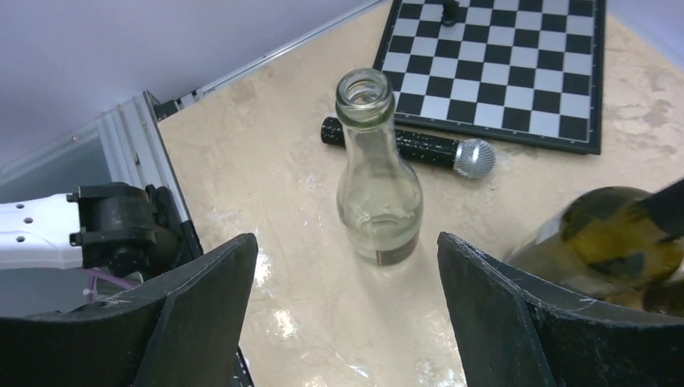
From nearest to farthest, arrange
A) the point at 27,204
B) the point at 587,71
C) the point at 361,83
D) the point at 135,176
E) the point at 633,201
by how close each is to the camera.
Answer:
the point at 361,83 < the point at 633,201 < the point at 27,204 < the point at 587,71 < the point at 135,176

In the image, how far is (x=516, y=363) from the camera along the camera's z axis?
3.20 inches

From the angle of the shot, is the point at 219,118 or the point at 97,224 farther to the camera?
the point at 219,118

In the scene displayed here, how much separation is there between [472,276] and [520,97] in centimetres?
44.8

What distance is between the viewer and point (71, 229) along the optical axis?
0.34 meters

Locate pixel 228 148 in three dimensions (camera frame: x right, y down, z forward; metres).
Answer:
(-0.184, -0.076, 0.537)

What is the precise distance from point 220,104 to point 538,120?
0.48 m

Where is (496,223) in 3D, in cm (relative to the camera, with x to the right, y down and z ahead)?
(18.6, 3.2, 44.1)

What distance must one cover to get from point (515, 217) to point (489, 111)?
148 mm

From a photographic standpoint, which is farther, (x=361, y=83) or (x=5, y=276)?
(x=5, y=276)

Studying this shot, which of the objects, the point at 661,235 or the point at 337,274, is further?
the point at 337,274

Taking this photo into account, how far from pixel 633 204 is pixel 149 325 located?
0.26m

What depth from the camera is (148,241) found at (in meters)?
0.37

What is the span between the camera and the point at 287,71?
576 mm

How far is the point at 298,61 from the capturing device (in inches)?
22.83

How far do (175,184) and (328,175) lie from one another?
234 millimetres

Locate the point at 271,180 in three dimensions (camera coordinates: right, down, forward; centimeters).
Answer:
(-11.2, -2.6, 50.7)

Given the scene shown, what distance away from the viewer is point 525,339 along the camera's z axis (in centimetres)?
7.6

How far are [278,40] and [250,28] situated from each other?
0.06 metres

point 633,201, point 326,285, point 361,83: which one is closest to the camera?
point 361,83

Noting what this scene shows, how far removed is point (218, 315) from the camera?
110 millimetres

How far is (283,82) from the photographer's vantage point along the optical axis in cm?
56.9

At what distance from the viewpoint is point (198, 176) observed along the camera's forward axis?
526 mm
